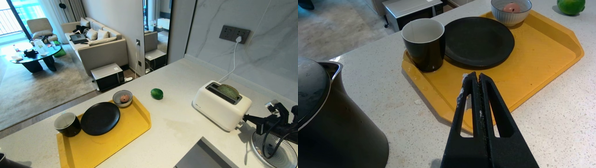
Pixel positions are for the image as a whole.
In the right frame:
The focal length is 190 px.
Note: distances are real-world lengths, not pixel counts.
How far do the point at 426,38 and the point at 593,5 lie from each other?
0.613 metres

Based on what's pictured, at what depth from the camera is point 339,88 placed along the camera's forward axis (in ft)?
0.778

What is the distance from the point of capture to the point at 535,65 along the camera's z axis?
1.490 feet

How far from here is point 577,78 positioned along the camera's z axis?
0.420m

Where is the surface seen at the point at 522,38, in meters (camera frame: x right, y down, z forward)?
(0.215, -0.129, 0.522)

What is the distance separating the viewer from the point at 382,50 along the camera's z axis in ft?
1.708

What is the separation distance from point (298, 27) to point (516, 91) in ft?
8.315

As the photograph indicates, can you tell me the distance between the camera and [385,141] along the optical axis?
338 millimetres

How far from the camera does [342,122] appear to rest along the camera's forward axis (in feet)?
0.748

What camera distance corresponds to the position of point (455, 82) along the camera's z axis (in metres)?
0.432

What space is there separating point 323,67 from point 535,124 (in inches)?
13.98

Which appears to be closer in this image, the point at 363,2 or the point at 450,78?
the point at 450,78

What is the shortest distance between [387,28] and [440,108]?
75.20 inches

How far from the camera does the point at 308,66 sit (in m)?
0.225

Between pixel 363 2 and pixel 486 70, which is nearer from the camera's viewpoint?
pixel 486 70

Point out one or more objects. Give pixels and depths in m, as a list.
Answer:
- kettle (318, 126): 0.197 m

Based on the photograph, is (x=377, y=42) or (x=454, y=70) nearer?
(x=454, y=70)

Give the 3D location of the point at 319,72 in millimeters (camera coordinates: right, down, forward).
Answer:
(-142, -13, 219)
